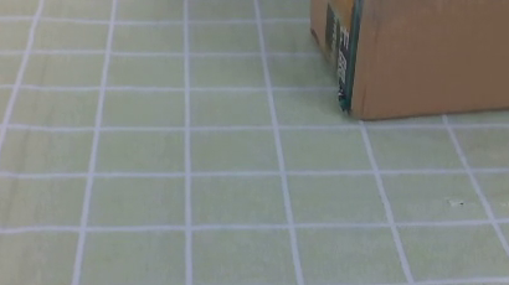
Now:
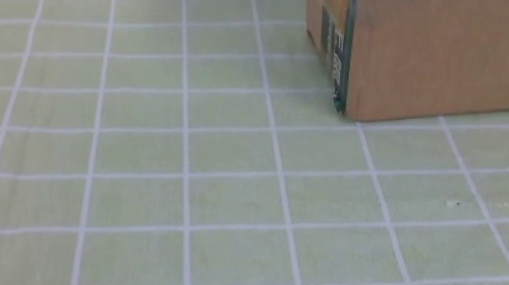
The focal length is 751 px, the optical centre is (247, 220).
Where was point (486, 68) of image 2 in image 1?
[490, 67]
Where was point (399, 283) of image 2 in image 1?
[402, 283]
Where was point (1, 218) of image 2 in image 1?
[2, 217]
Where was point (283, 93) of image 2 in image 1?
[286, 92]
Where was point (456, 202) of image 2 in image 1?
[459, 202]
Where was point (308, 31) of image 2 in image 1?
[312, 29]
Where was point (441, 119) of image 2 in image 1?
[444, 118]
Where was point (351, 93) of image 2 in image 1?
[357, 91]
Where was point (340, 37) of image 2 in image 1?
[346, 35]
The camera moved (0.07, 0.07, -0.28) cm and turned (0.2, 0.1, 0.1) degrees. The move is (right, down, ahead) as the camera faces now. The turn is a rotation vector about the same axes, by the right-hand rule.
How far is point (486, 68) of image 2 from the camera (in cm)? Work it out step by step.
Match in image 1: (490, 67)
Lens distortion: small
With the camera's turn undone = (490, 67) rotated by (-0.2, -0.1, -0.1) degrees = (488, 69)
Disparity in x = 488 − 486 = 2 px, too small to triangulate
Depth by eye ≈ 40.9 cm
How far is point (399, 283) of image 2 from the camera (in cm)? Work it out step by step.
Match in image 1: (402, 283)
Lens distortion: small
With the camera's turn undone = (402, 283) rotated by (-0.2, -0.1, -0.1) degrees = (401, 285)
Disparity in x = 401 − 399 = 2 px, too small to triangulate
Depth by eye ≈ 33.2 cm
